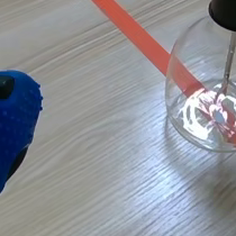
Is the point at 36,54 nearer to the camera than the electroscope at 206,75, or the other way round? The electroscope at 206,75.
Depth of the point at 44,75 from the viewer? 16 inches.
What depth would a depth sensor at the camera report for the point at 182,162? 14 inches.
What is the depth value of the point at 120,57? 17 inches.
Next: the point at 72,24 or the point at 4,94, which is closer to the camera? The point at 4,94.
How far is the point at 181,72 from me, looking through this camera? 13 inches.
